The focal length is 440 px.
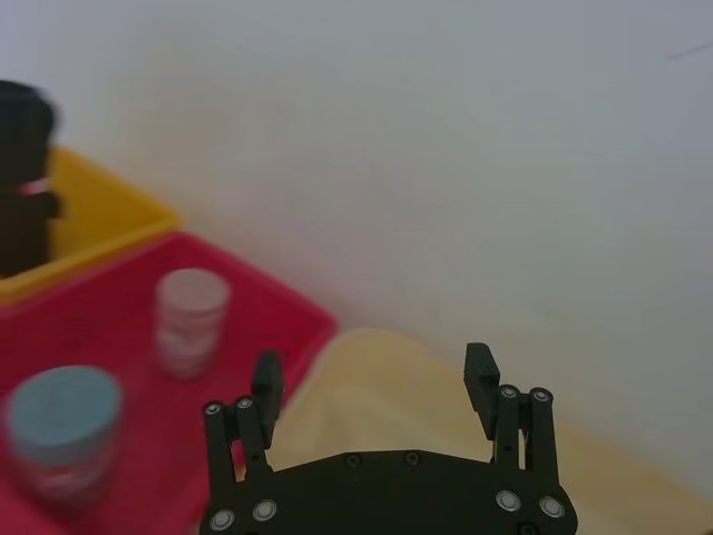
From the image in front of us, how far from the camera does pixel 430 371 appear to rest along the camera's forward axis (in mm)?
385

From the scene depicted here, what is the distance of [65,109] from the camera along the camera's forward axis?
49.1 centimetres

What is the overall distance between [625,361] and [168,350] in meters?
0.379

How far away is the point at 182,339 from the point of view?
1.077 feet

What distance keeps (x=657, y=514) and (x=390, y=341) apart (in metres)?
0.272

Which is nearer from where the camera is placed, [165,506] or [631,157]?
[165,506]

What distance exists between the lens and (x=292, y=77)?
0.378m

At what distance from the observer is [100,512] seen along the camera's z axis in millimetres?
265

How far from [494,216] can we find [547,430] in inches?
10.01

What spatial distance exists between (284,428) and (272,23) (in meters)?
0.322

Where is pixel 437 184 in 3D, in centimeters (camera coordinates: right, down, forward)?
(6.8, -7.0, 37.1)

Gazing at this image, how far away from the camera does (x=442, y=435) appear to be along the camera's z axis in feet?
1.316

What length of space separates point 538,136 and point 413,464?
290 millimetres

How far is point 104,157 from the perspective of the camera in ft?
1.640

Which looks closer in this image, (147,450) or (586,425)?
(147,450)

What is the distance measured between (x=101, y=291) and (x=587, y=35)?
39.8 cm

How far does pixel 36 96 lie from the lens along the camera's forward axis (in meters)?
0.318

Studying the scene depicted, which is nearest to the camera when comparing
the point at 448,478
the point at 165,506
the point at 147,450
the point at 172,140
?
the point at 448,478

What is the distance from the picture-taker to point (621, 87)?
297 millimetres

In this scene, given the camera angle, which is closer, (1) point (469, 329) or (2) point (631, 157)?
(2) point (631, 157)

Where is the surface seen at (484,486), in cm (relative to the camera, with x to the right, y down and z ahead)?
(3.0, 5.2, 10.4)

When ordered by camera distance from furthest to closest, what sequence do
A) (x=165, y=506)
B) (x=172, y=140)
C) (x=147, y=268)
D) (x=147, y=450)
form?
(x=172, y=140) > (x=147, y=268) > (x=147, y=450) > (x=165, y=506)

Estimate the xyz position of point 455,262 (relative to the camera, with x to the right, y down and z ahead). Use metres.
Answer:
(0.088, -0.005, 0.394)
